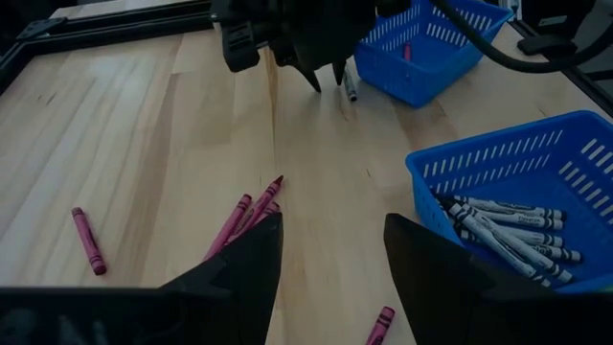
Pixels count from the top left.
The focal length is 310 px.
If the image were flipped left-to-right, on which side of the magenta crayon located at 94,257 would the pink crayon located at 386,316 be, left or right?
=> left
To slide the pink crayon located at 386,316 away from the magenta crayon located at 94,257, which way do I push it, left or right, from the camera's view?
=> right
